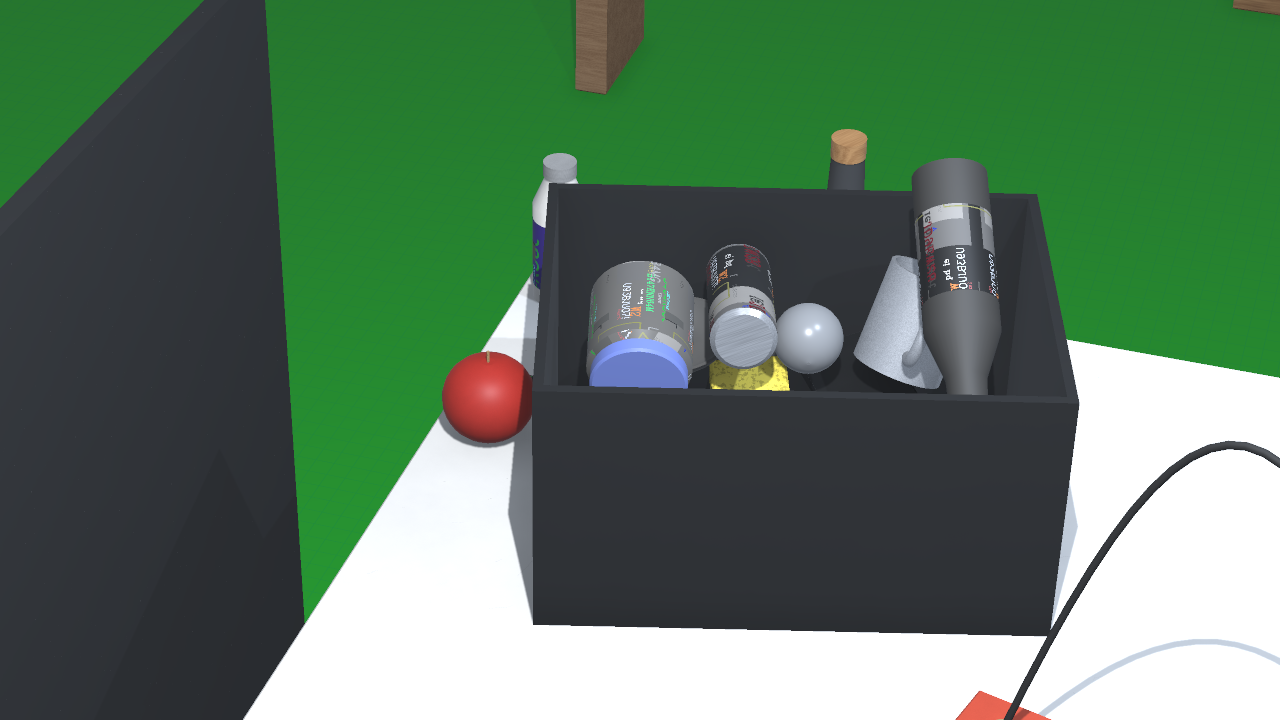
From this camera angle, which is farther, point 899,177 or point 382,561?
point 899,177

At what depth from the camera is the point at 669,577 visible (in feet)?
7.024

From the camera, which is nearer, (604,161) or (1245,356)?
(1245,356)

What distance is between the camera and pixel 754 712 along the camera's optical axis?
6.852ft

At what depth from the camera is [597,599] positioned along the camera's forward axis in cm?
215.4

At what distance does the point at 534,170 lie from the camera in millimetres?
4575

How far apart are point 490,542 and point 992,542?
410 mm

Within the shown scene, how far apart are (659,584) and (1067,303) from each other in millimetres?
2233

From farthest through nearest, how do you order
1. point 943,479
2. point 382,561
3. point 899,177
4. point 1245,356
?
point 899,177, point 1245,356, point 382,561, point 943,479

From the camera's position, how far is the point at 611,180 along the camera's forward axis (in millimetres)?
4552

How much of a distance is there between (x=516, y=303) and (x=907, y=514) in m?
0.569

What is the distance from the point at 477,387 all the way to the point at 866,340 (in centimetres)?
32.7

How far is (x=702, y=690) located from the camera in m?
2.108

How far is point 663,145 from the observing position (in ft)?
15.257

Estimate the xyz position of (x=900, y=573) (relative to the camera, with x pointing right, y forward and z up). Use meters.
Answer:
(0.199, 2.135, -0.163)

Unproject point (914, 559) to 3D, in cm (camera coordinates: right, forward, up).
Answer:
(20.9, 212.8, -15.2)

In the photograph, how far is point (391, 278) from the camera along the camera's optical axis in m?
4.295

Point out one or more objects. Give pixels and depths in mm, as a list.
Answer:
- bottle (957,271): 2146 mm
- can (741,307): 2176 mm
